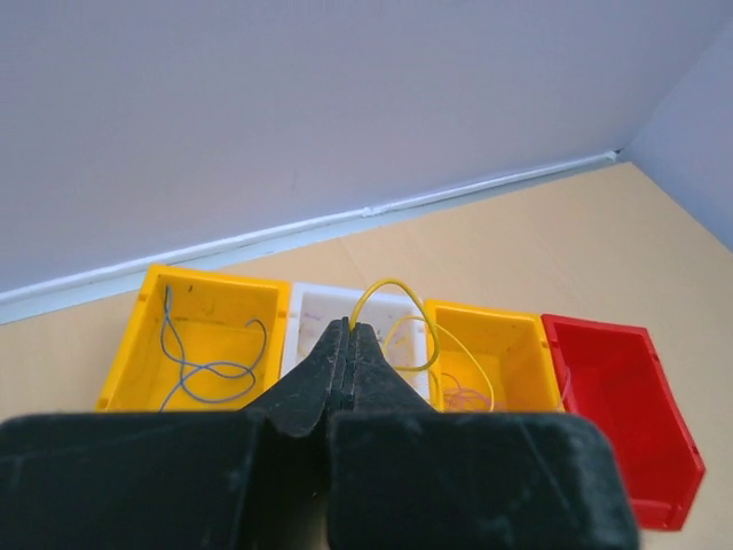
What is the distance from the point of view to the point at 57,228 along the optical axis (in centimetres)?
38.5

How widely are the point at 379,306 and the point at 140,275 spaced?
253 mm

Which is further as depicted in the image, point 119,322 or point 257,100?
point 119,322

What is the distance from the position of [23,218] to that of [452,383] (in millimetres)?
409

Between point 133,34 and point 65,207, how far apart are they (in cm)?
16.3

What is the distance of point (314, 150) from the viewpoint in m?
0.460

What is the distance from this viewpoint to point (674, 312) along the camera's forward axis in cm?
59.3

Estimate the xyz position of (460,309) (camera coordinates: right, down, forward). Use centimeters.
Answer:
(8.5, 2.6, 41.6)

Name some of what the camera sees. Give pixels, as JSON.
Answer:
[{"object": "yellow wire", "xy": [416, 317]}]

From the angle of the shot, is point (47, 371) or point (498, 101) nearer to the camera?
point (47, 371)

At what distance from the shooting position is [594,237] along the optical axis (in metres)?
0.648

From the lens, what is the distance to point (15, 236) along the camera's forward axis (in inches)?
14.62

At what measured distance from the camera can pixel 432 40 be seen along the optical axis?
0.419 metres

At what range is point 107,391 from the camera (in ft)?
1.009

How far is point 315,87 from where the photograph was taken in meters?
0.399

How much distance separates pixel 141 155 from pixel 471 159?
41.7 centimetres

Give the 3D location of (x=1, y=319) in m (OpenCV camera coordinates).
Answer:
(-0.333, 0.034, 0.401)

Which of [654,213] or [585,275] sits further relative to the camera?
[654,213]
